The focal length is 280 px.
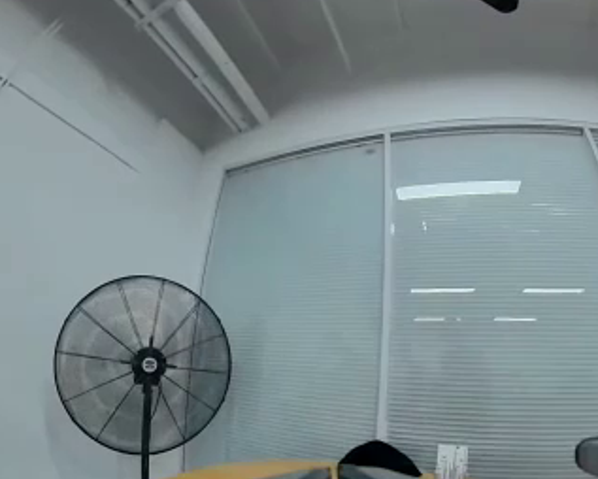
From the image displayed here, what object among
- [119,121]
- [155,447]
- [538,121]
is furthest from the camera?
[119,121]

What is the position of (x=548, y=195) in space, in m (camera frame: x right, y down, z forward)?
(1.082, -0.277, 1.051)

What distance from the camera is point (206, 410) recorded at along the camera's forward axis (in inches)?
41.62

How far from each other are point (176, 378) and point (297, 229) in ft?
3.029

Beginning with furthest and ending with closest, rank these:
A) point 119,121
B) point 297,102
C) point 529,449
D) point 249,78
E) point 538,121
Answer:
point 249,78 > point 297,102 > point 119,121 > point 538,121 > point 529,449

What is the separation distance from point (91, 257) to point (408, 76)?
6.572ft

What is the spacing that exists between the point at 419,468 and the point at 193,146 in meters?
2.291

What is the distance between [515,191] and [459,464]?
1162mm

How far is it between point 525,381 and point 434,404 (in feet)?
1.185

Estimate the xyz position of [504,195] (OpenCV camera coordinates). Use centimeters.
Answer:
(89.6, -25.2, 113.3)

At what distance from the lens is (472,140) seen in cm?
133.0

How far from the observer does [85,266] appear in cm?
121.7

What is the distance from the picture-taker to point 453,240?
1135 millimetres

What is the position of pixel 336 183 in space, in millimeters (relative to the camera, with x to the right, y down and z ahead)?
(192, -293, 1527)

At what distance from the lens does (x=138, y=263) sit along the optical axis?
1482 mm

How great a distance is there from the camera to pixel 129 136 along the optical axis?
1573mm

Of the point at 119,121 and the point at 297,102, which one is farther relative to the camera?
the point at 297,102

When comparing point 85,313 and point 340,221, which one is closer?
point 85,313

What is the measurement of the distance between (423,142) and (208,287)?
4.518 ft

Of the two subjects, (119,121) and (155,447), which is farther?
(119,121)

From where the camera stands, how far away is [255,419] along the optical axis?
110.9 centimetres

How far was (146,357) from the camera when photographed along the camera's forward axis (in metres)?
1.052

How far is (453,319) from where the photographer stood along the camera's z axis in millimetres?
982
